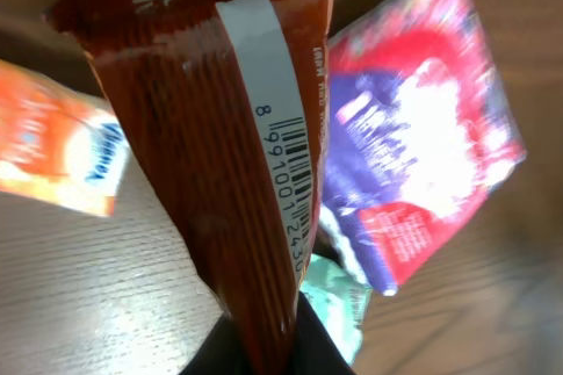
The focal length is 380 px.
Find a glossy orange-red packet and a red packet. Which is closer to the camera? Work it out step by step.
Glossy orange-red packet: pixel (201, 38), depth ≈ 7.0 cm
Red packet: pixel (23, 137), depth ≈ 14.8 cm
Compare the depths: 7.0 < 14.8
Answer: glossy orange-red packet
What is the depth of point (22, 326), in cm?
19.1
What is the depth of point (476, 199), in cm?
21.4
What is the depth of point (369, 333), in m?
0.283
